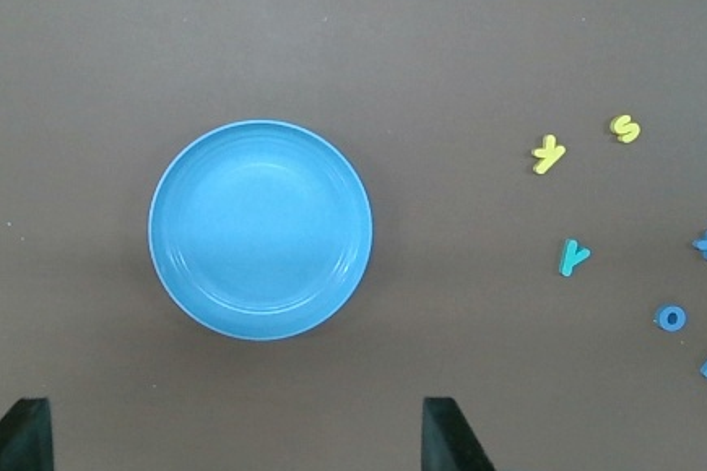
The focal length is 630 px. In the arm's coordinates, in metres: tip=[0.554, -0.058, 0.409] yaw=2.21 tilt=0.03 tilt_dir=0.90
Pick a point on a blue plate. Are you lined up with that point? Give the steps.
Blue plate: at (260, 208)
Going straight down, the gripper lands at: (263, 190)
Offset right in the image ≈ -0.003 m
Offset up in the image ≈ -0.017 m
Image right, in the arm's axes = (cos(yaw), sin(yaw)) = (cos(2.21), sin(2.21)) = (-0.597, 0.803)
Image up, in the arm's axes = (-sin(yaw), cos(yaw)) = (-0.803, -0.597)
Move = offset right * image right + offset up * image up = -0.003 * (-0.597, 0.803) + (-0.017) * (-0.803, -0.597) = (0.015, 0.008) m
Target = tip + move = (0.554, -0.058) + (0.015, 0.008) = (0.569, -0.050) m
Distance to move = sqrt(0.015^2 + 0.008^2) = 0.017 m
Lined up (within 0.02 m)? 0.017 < 0.02, so yes
